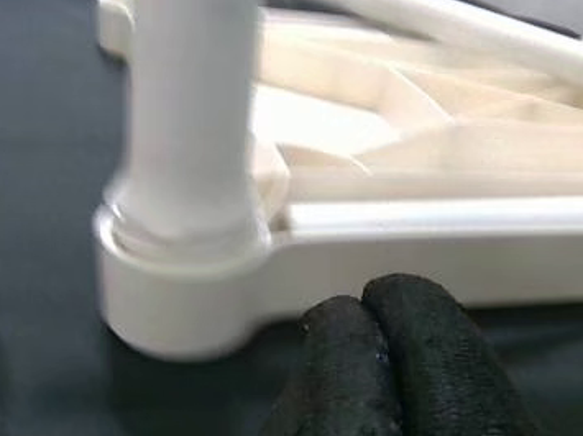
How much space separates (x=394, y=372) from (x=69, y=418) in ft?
0.508

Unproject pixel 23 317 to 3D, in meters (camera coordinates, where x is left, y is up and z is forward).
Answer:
(0.093, -0.035, 0.235)

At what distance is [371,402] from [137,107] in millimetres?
146

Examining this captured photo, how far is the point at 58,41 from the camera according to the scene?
0.504m

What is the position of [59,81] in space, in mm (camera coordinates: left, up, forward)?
(146, 86, 437)

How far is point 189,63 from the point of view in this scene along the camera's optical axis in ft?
0.586

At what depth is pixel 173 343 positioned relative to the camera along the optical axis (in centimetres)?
22.0

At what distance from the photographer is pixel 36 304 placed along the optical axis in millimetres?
242

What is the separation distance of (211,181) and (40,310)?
3.47 inches

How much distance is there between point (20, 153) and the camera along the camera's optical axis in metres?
0.342

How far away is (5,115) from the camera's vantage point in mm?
378

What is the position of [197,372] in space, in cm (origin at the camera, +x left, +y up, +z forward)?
(3.1, -5.2, 22.0)

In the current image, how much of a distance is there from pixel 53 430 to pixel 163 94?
101 mm

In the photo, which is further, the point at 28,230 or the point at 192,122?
the point at 28,230

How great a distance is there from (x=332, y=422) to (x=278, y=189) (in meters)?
0.185

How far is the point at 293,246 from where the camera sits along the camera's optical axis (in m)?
0.226

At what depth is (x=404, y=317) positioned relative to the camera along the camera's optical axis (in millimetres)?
79

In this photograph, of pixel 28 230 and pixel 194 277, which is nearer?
pixel 194 277

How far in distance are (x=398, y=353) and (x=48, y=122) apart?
0.346 meters

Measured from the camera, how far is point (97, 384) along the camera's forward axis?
0.692ft
